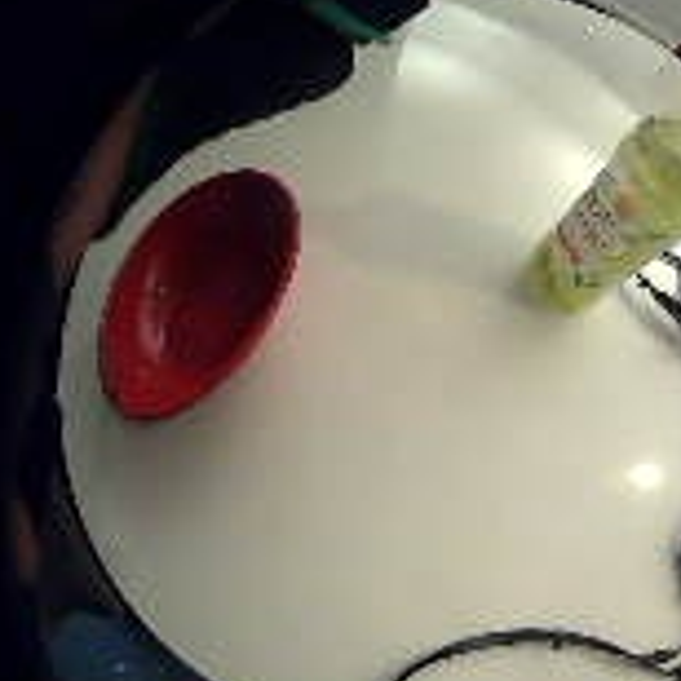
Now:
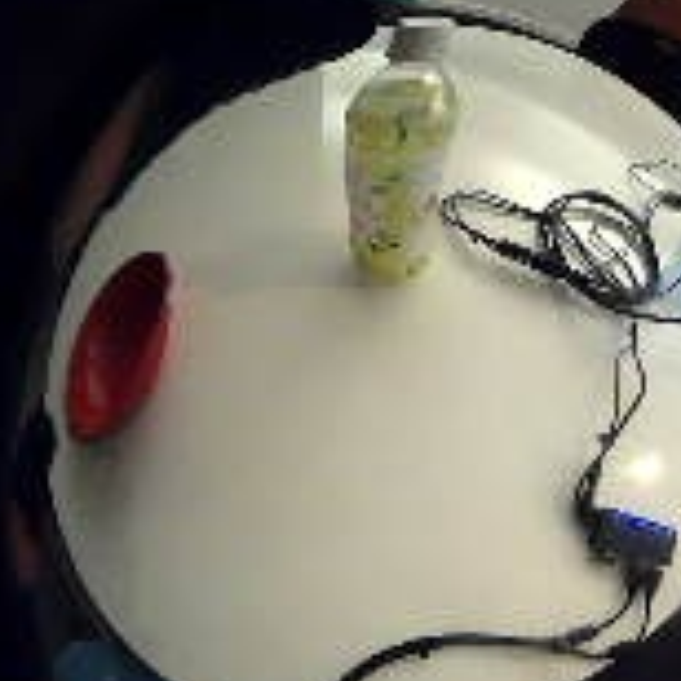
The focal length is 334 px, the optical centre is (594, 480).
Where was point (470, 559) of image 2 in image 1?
[601, 592]
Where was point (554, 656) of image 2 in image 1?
[642, 670]
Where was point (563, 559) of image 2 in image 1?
[657, 591]
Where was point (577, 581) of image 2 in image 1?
[663, 610]
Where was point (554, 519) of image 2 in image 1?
[658, 557]
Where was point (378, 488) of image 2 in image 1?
[536, 524]
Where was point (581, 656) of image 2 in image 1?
[658, 672]
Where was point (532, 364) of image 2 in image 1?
[669, 421]
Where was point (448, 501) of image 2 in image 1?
[593, 541]
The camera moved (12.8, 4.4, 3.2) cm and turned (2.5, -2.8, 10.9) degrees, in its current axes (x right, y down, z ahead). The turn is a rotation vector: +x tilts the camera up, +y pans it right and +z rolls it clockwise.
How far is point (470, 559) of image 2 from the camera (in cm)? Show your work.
Match in image 1: (601, 592)
Lens distortion: small
Corrected for the turn = (601, 592) rotated by (-2.5, 2.8, -10.9) degrees = (640, 604)
Parallax in x = 640 - 470 = 170 px
Pixels from centre = 640 - 594 = 46 px
Depth = (focal length * move right - pixels from centre * move ahead) / parallax = (334 * 12.8 - 46 * 3.2) / 170 = (4275.2 - 147.2) / 170 = 4128 / 170 = 24.3 cm
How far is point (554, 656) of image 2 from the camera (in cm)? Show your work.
Match in image 1: (642, 670)
Lens distortion: too large to triangulate
Depth by eye: about 25.0 cm
